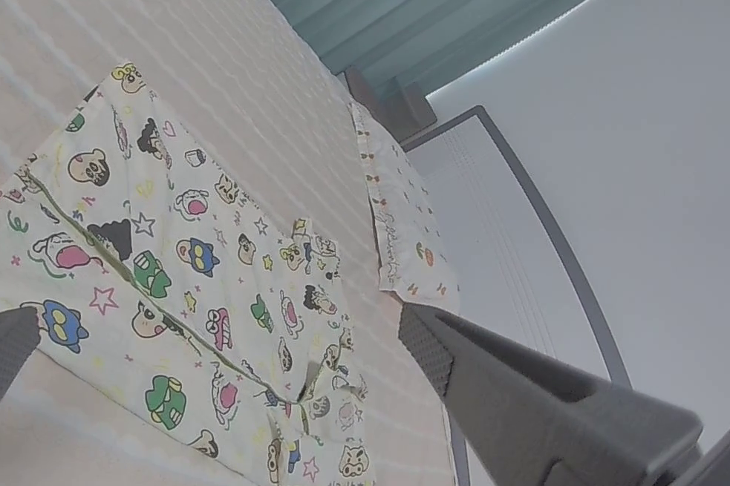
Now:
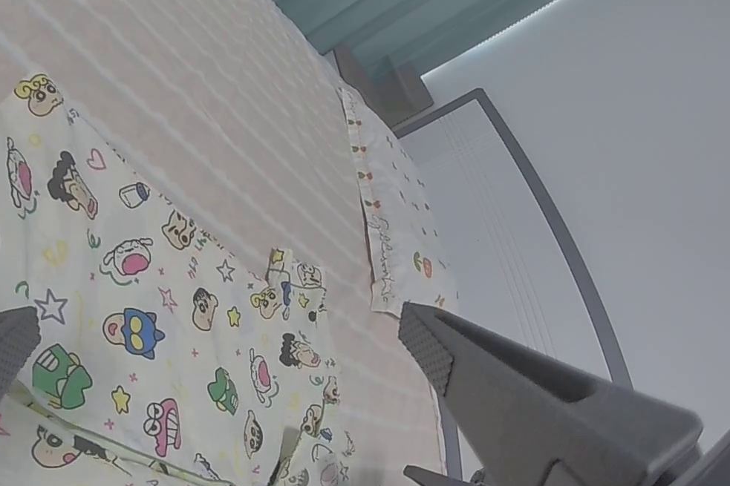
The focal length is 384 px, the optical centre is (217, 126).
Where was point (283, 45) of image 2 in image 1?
[299, 63]
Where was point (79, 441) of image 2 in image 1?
[166, 318]
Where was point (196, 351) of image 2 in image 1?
[241, 279]
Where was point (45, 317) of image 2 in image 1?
[139, 231]
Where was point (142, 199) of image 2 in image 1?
[200, 162]
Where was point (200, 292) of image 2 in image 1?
[242, 237]
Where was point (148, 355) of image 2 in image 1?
[208, 273]
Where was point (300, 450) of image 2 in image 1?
[322, 379]
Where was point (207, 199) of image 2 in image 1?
[245, 172]
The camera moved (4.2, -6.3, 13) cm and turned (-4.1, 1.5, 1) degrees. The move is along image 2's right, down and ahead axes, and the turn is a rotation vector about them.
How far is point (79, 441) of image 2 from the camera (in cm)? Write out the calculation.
Same point in image 1: (166, 318)
Lens distortion: too large to triangulate
Estimated depth: about 21.3 cm
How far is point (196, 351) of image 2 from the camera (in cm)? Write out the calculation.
Same point in image 1: (241, 279)
Lens distortion: too large to triangulate
Estimated depth: about 34.6 cm
